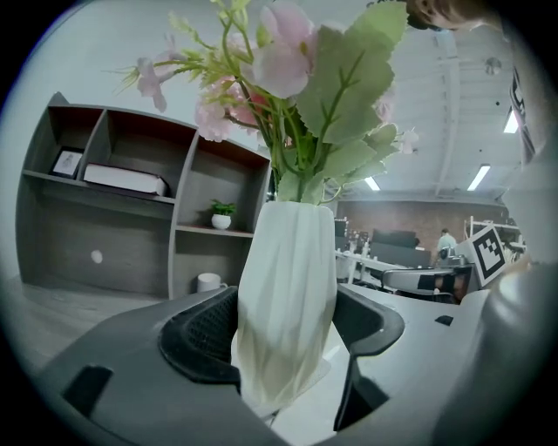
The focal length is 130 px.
depth from camera for the spot at x=248, y=295
A) 39 millimeters
B) 79 millimeters
C) 160 millimeters
Answer:
B
Give me the range from the camera to the spot at x=214, y=156.
A) 156 millimeters
B) 445 millimeters
C) 92 millimeters
D) 263 millimeters
Answer:
B
Which lies at the greater depth: the spot at x=298, y=310 or the spot at x=376, y=202?
A) the spot at x=376, y=202
B) the spot at x=298, y=310
Answer:
A
